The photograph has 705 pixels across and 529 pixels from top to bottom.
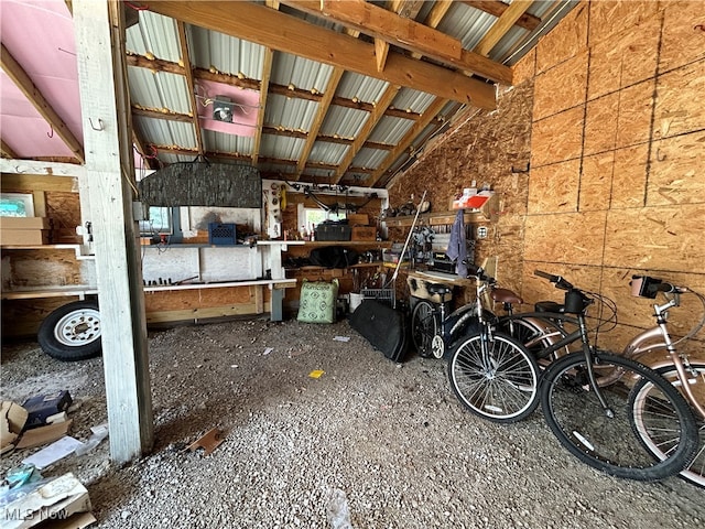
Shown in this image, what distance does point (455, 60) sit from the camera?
2674 millimetres

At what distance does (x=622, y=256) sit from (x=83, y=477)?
164 inches

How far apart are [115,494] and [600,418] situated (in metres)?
3.34

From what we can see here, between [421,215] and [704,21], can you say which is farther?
[421,215]

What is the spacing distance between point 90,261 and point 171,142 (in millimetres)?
2040

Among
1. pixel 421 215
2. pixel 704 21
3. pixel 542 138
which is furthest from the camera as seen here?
pixel 421 215

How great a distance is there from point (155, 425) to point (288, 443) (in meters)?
1.04

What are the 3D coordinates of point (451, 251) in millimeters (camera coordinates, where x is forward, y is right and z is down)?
(3541, 1241, -160)

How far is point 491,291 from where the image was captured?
2.53m

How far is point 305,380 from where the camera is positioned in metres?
2.80

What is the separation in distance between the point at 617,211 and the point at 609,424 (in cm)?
173

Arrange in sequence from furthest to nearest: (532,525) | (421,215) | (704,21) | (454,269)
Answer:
1. (421,215)
2. (454,269)
3. (704,21)
4. (532,525)

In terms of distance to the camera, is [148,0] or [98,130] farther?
[148,0]

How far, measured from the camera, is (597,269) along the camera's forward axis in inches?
101

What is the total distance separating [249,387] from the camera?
266 cm

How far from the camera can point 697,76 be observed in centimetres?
197

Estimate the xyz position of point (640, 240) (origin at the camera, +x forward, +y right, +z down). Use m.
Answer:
(2.29, 2.34, -0.19)

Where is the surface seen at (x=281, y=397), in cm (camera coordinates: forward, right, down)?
(250, -63, 118)

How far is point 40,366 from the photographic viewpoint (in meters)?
3.06

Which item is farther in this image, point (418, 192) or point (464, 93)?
point (418, 192)

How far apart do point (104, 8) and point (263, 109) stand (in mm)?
1748

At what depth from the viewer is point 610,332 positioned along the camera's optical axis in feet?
8.28

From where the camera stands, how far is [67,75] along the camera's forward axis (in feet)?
8.27
